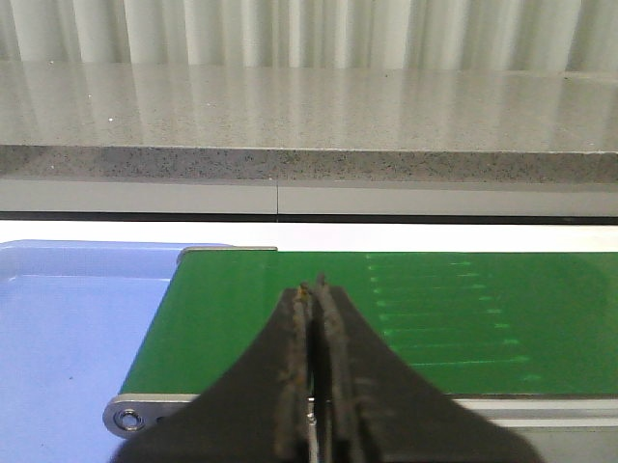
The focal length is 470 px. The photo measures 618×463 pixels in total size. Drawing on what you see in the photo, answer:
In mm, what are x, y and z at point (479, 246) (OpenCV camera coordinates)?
(186, 40, 521)

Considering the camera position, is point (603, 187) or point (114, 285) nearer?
point (114, 285)

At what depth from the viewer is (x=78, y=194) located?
0.574 m

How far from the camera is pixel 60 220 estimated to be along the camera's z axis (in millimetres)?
590

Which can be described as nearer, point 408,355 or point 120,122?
point 408,355

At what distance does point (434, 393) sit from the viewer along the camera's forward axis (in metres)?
0.071

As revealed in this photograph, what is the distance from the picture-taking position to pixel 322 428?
10.0cm

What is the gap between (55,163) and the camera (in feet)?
1.810

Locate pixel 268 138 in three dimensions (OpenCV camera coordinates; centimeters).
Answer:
(-5.0, -8.8, 57.8)

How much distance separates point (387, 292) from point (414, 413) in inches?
10.91

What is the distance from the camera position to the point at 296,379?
0.247 feet

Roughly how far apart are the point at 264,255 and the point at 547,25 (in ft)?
3.302

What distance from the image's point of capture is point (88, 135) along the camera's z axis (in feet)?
1.890

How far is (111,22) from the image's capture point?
3.351 ft

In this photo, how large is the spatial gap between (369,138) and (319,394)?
1.636 ft

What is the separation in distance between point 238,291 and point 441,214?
1.085 ft

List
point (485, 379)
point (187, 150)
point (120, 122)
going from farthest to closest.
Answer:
point (120, 122), point (187, 150), point (485, 379)
